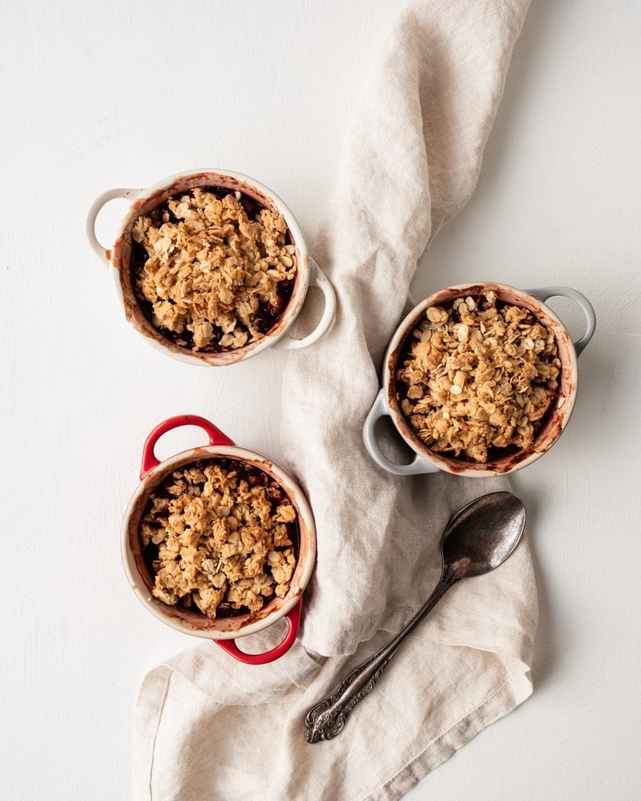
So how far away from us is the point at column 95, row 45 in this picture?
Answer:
56.2 cm
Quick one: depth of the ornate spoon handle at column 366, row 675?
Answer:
55.9 cm
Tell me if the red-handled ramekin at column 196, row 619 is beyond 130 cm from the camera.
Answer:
Nope
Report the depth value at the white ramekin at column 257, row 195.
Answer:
51.0 cm
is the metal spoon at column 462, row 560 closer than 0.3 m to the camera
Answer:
Nope
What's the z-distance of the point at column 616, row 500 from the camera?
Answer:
57.9 cm
